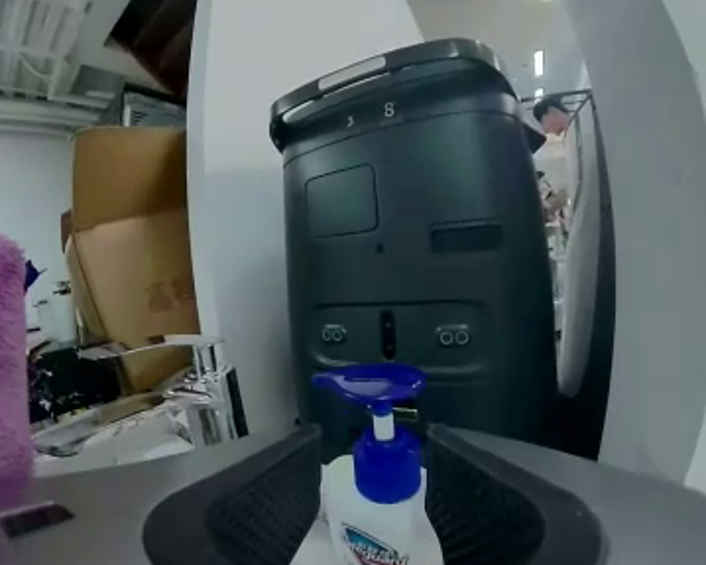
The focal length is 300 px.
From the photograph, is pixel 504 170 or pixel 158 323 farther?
pixel 158 323

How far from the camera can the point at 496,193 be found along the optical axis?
43.5 cm

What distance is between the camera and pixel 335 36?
1.108 metres

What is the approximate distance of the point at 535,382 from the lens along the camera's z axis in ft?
1.497

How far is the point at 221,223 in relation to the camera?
688mm

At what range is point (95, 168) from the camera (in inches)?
21.39

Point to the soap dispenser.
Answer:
(372, 538)

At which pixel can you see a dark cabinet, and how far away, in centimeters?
[413,233], 48.2 centimeters

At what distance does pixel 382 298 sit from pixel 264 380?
0.455 m

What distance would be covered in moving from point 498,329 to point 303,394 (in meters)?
0.449

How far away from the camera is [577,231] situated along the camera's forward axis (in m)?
0.643

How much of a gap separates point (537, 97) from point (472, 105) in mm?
5432

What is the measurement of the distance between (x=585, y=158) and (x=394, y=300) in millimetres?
580

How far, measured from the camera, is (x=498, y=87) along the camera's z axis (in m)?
0.424

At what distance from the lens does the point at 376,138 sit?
0.496 m

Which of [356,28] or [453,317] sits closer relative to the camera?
[453,317]

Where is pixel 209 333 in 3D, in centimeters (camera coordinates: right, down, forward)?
(-36.2, 12.8, 70.7)

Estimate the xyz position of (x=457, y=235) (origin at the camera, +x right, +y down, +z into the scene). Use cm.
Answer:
(16.6, -7.6, 45.5)

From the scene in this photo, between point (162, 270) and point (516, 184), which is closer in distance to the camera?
point (516, 184)
